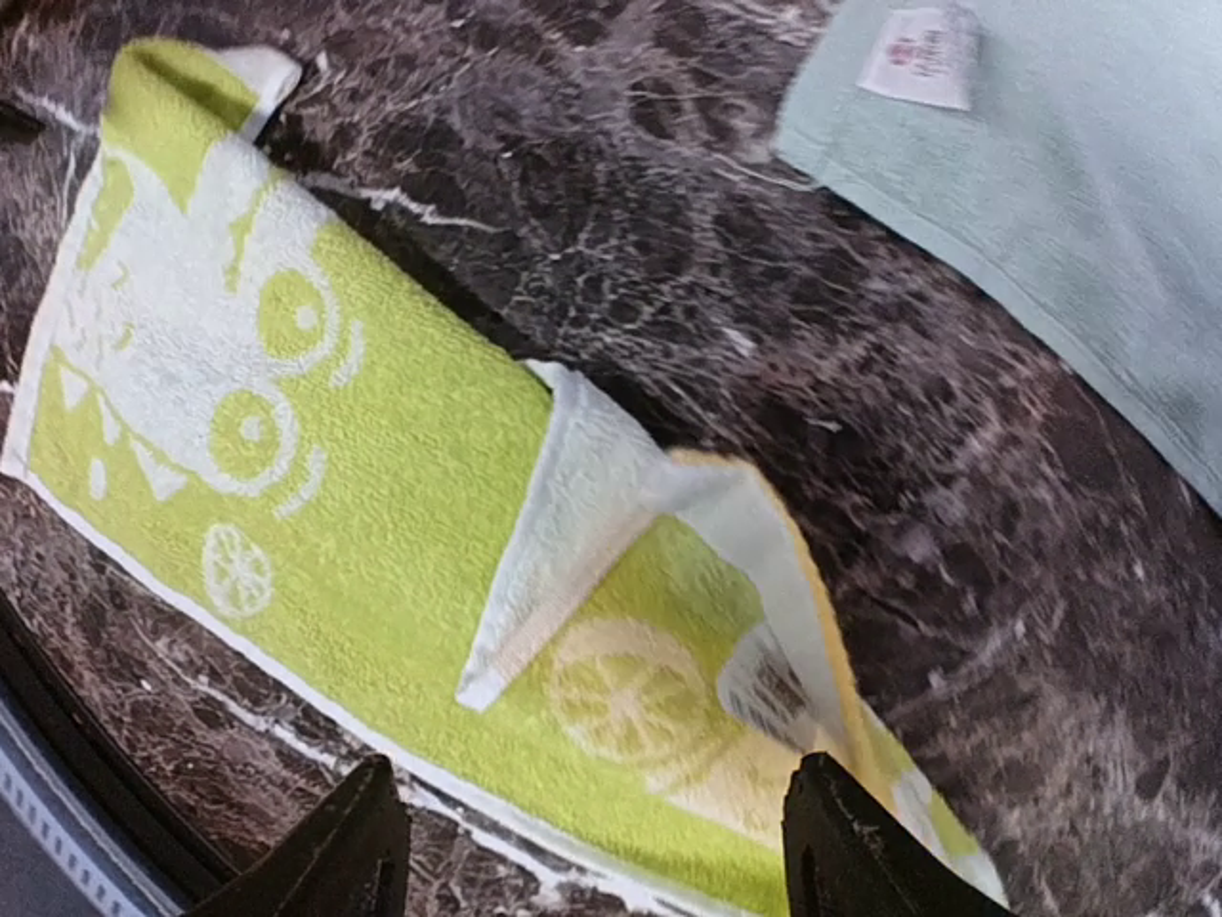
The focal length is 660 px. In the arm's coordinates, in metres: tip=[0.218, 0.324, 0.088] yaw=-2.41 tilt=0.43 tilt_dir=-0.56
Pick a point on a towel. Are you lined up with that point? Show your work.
Towel: pixel (516, 593)
Spot straight below the gripper: (623, 681)
Gap right in the picture ≈ -0.026 m
Gap up in the picture ≈ 0.019 m
Picture right, in the arm's axes = (cos(yaw), sin(yaw)) = (cos(-2.41), sin(-2.41)) = (-0.744, -0.668)
Picture up, in the arm's axes = (-sin(yaw), cos(yaw)) = (0.668, -0.744)
Move = gap right * picture right + gap up * picture up = -0.026 * (-0.744, -0.668) + 0.019 * (0.668, -0.744) = (0.032, 0.003) m
Target = tip + move = (0.218, 0.324) + (0.032, 0.003) = (0.250, 0.327) m
Distance to move = sqrt(0.032^2 + 0.003^2) = 0.032 m
Lined up (within 0.02 m)? 0.032 >= 0.02, so no
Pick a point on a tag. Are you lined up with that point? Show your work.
Tag: pixel (923, 58)
Spot straight below the gripper: (623, 681)
Gap right in the picture ≈ 0.079 m
Gap up in the picture ≈ 0.155 m
Picture right, in the arm's axes = (cos(yaw), sin(yaw)) = (cos(-2.41), sin(-2.41)) = (-0.744, -0.668)
Picture up, in the arm's axes = (-sin(yaw), cos(yaw)) = (0.668, -0.744)
Move = gap right * picture right + gap up * picture up = 0.079 * (-0.744, -0.668) + 0.155 * (0.668, -0.744) = (0.045, -0.168) m
Target = tip + move = (0.218, 0.324) + (0.045, -0.168) = (0.263, 0.156) m
Distance to move = sqrt(0.045^2 + (-0.168)^2) = 0.174 m
Lined up (within 0.02 m)? 0.174 >= 0.02, so no
